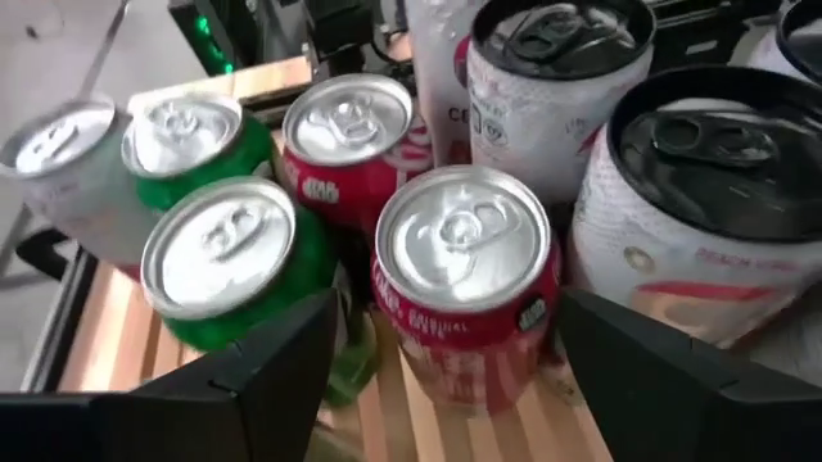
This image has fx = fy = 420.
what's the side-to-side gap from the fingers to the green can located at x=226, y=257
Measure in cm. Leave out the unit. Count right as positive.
-7.2
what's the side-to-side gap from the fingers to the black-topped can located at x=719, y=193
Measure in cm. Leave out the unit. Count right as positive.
5.4
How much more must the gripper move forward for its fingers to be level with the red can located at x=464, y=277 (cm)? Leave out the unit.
0.5
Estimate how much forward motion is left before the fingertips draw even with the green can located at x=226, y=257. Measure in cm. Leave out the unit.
2.9
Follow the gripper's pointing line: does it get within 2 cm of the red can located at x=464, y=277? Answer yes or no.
yes
